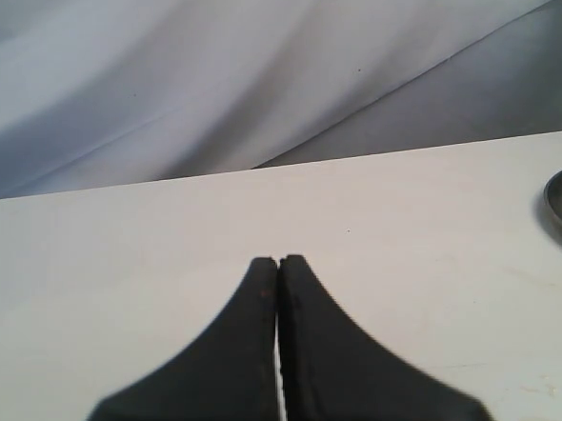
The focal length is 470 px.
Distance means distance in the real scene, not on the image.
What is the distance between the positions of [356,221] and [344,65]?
0.340 meters

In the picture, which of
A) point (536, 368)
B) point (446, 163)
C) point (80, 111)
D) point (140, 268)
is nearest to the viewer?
point (536, 368)

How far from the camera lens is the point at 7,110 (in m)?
0.664

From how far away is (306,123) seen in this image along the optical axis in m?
0.821

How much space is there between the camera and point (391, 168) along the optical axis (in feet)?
1.945

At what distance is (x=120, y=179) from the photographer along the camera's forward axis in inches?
31.17

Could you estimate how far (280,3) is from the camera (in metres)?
0.644

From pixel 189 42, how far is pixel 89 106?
181 mm

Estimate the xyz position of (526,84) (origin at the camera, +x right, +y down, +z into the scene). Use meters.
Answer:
(0.423, -0.218, 0.812)

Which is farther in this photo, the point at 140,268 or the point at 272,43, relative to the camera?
the point at 272,43

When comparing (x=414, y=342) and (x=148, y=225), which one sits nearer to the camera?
(x=414, y=342)

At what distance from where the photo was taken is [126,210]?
1.858 ft

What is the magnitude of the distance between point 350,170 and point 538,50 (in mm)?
430

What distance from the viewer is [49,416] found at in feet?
1.167

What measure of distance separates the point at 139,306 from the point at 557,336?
34.5 cm

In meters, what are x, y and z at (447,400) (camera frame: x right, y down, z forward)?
(0.020, 0.023, 0.060)

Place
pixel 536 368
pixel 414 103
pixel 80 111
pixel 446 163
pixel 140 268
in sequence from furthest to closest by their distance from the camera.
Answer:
pixel 414 103, pixel 80 111, pixel 446 163, pixel 140 268, pixel 536 368

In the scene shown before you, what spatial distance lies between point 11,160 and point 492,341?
700mm

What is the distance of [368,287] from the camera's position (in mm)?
423

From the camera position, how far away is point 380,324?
0.387 meters

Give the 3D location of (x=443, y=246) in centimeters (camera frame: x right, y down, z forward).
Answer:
(15.6, 3.4, 45.9)

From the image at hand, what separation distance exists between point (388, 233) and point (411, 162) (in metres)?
0.155

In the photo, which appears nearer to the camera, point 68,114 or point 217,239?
point 217,239
